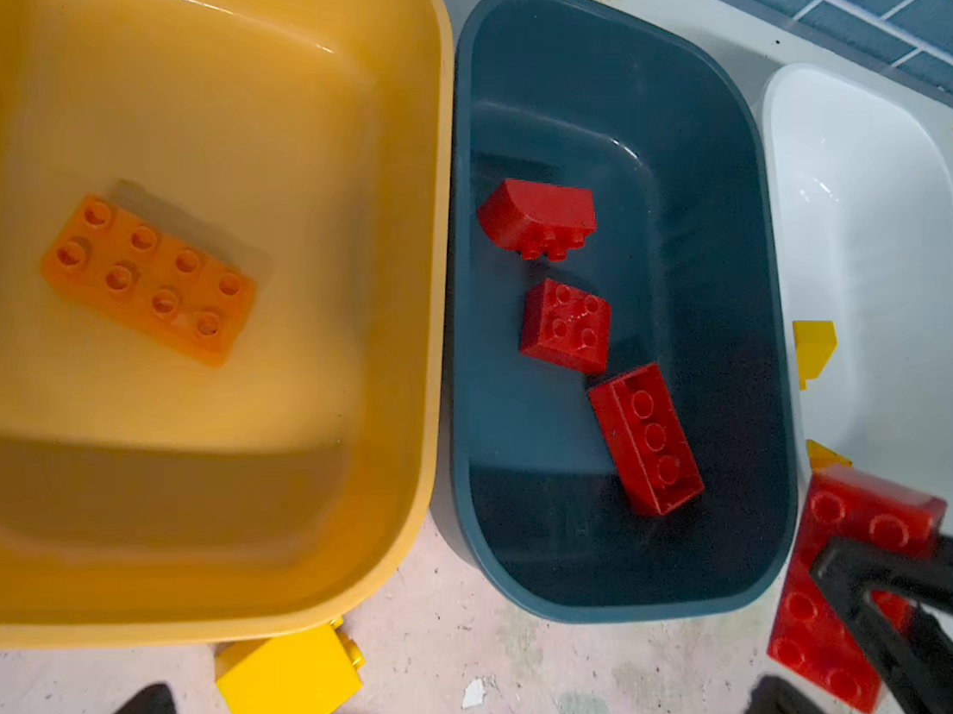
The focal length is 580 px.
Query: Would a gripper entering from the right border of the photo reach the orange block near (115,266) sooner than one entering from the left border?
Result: no
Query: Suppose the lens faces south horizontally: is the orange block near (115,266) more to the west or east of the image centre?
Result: east
